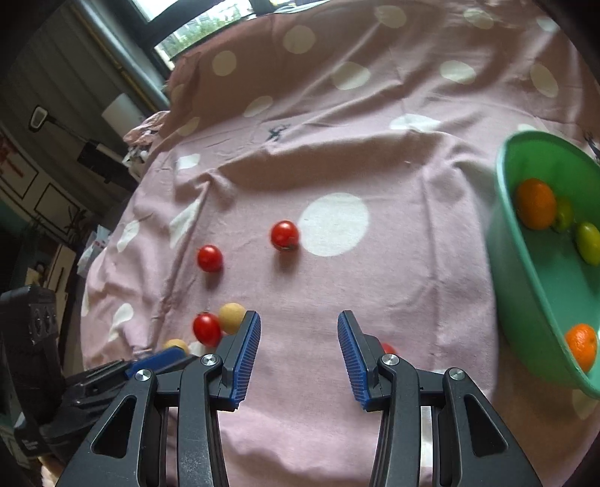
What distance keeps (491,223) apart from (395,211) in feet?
0.286

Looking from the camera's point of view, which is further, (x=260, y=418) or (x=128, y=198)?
(x=128, y=198)

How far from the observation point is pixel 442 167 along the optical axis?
160mm

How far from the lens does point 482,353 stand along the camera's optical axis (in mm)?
93

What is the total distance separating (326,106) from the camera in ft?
1.025

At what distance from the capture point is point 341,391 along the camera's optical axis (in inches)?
5.57

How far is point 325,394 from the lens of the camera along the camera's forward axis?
0.472 ft

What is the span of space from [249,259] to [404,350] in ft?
0.540

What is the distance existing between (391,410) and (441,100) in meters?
0.384

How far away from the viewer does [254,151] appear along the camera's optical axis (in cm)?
25.7

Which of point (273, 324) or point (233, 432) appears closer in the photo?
point (233, 432)

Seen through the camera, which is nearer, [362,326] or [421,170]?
[362,326]

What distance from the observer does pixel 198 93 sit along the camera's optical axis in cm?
43.8

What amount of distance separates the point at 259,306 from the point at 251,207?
0.400 ft

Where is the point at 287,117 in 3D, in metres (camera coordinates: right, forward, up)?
(-0.020, 0.337, 0.233)

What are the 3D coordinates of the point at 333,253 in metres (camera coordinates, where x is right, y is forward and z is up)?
(0.029, 0.198, 0.003)

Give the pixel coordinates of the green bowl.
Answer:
(525, 285)

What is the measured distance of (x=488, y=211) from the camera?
0.138 meters
